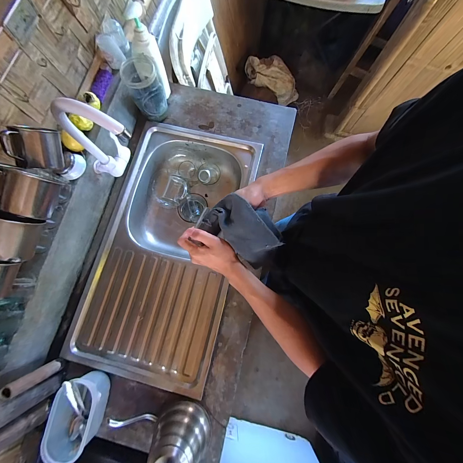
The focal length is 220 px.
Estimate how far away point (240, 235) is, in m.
0.417
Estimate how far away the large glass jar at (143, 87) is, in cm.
67.6
